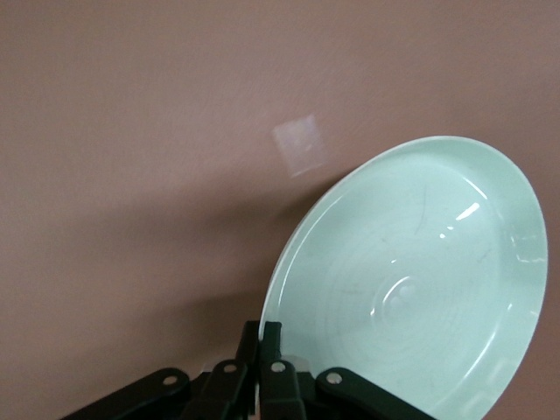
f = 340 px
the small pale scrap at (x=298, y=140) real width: 2.4 centimeters.
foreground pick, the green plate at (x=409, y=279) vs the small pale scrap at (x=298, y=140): The green plate.
